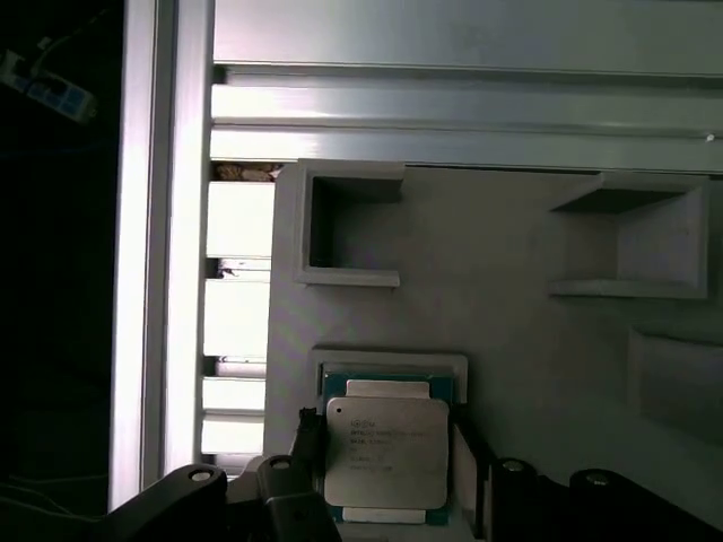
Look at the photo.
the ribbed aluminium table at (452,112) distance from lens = 7.2 inches
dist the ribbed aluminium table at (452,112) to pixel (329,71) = 2.1 inches
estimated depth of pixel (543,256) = 6.8 inches
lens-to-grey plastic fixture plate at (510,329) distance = 6.8 inches
